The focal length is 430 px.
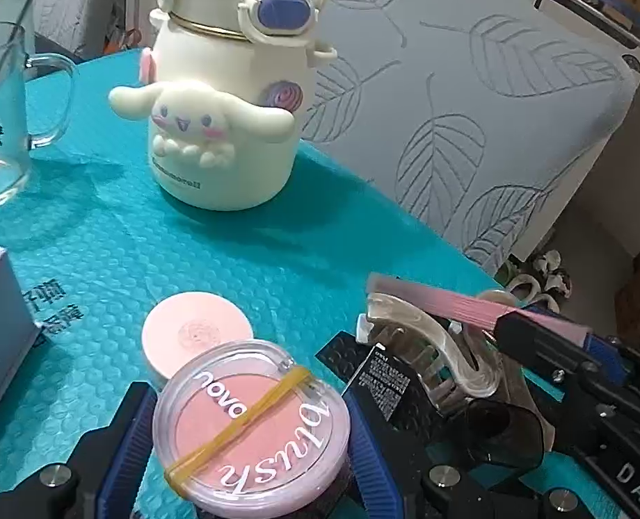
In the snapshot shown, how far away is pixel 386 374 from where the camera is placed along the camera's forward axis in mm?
196

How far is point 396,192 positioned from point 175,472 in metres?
0.369

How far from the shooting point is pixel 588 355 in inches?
5.33

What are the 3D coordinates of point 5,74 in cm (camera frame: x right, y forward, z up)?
(-16.7, 17.2, 10.7)

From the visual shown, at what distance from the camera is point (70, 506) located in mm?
61

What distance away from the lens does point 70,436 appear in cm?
14.8

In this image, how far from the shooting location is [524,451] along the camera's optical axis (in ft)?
0.530

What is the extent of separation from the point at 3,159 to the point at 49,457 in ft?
0.593

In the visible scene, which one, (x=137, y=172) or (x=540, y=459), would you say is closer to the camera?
(x=540, y=459)

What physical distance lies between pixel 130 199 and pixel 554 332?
250 millimetres

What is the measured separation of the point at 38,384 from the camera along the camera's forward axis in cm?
15.8

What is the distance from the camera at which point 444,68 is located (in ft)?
1.253

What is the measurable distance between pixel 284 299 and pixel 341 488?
11.0 centimetres

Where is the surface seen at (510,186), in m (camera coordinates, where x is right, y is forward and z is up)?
(0.178, 0.365, 0.068)

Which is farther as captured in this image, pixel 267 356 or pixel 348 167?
pixel 348 167

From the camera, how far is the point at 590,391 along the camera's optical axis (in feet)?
0.380
